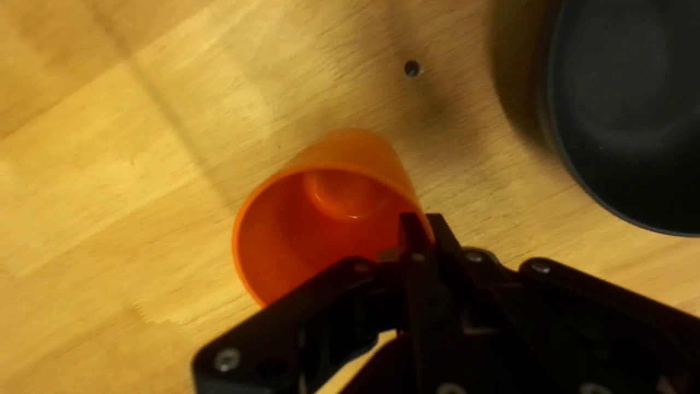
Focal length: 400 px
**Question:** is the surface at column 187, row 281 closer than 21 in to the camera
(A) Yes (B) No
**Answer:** A

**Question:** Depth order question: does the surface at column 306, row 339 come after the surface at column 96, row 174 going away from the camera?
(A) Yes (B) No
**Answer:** B

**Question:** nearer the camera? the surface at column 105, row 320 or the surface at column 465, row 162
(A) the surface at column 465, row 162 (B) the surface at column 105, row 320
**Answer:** A

